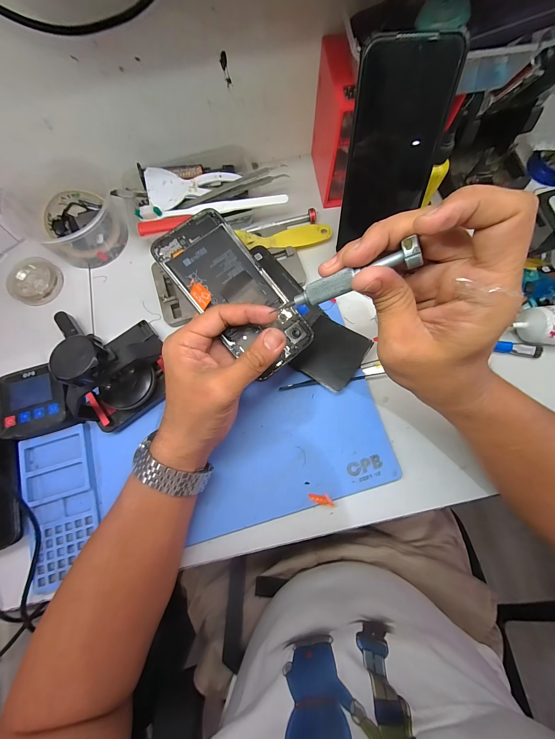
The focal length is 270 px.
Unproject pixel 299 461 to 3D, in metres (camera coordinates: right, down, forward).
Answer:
(0.023, 0.098, 0.290)

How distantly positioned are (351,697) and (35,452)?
380 millimetres

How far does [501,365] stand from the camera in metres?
0.322

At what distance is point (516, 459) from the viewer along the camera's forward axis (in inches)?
8.52

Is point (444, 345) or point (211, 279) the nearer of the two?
point (444, 345)

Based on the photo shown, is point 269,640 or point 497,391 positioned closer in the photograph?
point 497,391

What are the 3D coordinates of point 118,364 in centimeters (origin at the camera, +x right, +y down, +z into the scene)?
(-14.0, -0.4, 24.1)

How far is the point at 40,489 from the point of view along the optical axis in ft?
0.938

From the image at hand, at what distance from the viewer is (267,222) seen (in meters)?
0.365

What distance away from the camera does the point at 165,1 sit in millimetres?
240

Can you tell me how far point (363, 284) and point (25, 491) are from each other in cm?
37.3

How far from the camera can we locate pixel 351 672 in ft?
0.777

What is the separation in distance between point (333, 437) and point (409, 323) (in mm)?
164

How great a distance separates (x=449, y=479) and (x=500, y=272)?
0.773 ft

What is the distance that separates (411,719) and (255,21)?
0.622 metres

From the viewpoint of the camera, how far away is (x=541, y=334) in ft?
0.970

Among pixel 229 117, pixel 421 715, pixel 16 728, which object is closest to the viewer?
pixel 16 728

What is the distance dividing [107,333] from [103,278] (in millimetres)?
83

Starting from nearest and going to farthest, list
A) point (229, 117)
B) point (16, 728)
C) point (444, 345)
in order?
point (444, 345) → point (16, 728) → point (229, 117)

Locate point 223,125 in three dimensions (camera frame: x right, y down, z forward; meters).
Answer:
(-0.066, -0.300, 0.336)

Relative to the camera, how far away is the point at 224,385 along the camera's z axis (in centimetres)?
18.9

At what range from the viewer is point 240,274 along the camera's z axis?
255 mm

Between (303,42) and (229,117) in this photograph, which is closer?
(303,42)
